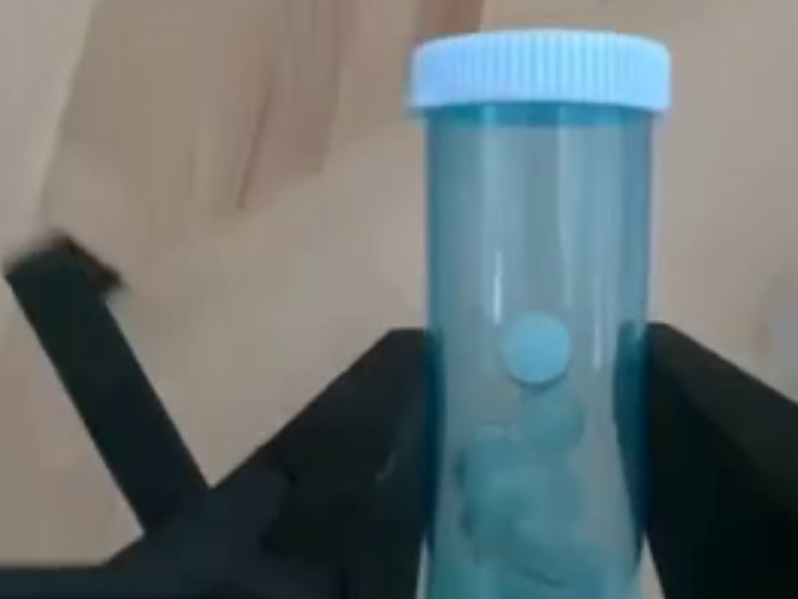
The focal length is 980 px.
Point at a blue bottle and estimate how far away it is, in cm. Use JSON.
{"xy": [539, 101], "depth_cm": 9.0}
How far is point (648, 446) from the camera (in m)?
0.093
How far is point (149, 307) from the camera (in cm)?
17.6
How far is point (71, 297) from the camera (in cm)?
14.4
